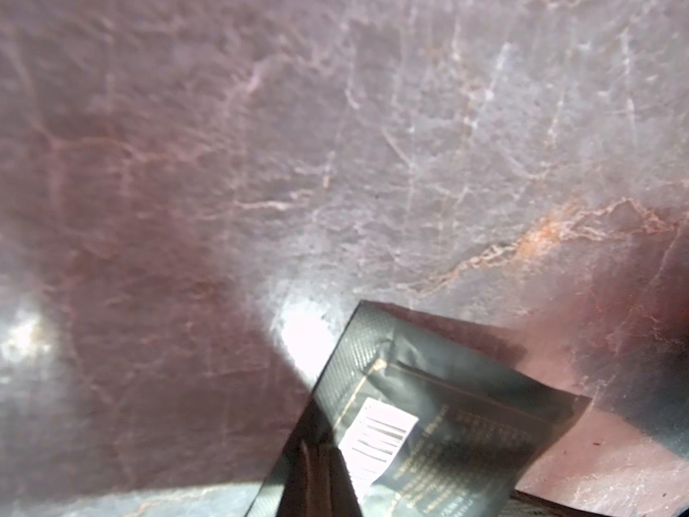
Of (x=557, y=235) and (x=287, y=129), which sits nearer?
(x=287, y=129)

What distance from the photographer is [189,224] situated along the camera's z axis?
0.198 feet

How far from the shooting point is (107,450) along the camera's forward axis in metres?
0.07

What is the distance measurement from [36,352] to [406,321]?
0.246 feet

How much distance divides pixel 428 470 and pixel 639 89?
107 mm

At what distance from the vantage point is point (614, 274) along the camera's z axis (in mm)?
119

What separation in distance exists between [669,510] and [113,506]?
34.7 centimetres

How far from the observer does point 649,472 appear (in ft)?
0.69

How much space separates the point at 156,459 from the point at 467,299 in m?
0.08

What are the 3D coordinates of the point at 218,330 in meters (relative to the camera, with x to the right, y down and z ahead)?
(-0.025, 0.014, 0.070)

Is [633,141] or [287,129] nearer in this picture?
[287,129]

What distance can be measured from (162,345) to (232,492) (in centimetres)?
4.6

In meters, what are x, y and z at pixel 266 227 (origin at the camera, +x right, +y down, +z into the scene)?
(-0.015, -0.005, 0.066)

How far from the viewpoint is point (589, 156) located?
3.70 inches

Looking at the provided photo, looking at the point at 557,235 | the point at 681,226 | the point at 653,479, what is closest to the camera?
the point at 557,235

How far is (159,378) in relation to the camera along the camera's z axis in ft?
0.23

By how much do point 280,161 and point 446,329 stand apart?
6.1 centimetres

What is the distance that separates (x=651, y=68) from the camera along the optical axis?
0.299ft

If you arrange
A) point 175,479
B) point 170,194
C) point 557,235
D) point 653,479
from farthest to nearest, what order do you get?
point 653,479
point 557,235
point 175,479
point 170,194

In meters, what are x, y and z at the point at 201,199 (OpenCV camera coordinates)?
(-0.025, -0.009, 0.060)

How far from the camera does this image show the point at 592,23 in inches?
3.11

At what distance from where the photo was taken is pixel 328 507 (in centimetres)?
7.2
